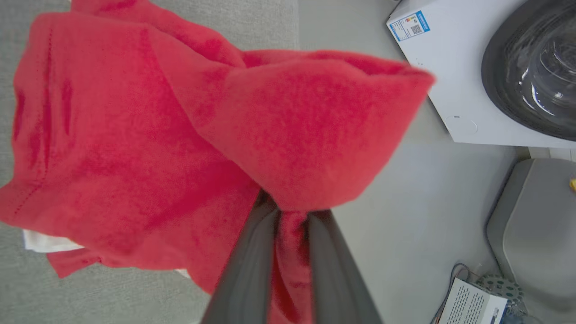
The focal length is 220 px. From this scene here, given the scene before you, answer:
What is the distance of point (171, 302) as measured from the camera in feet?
0.624

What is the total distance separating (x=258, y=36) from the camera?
0.641ft

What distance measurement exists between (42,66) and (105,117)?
4.2cm

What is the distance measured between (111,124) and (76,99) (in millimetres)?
23

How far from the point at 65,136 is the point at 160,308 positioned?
157 mm

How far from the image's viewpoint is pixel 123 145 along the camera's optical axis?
138 millimetres

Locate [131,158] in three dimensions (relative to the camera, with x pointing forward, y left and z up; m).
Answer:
(0.140, 0.100, 0.001)

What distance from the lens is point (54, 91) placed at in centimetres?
12.2

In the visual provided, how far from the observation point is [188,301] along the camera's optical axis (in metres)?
0.197

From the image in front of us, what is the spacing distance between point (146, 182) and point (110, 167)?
0.024m

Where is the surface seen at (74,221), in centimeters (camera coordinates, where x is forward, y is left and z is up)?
(13.3, 13.3, -3.9)

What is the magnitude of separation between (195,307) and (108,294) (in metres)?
0.073

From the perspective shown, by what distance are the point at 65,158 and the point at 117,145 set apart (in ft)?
0.099

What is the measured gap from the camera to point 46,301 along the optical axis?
14.8 cm

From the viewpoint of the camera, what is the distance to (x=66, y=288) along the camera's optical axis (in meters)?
0.153

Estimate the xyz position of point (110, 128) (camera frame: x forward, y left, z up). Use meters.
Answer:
(0.134, 0.110, 0.020)

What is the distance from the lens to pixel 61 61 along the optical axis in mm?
120

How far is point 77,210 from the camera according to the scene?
0.134 metres
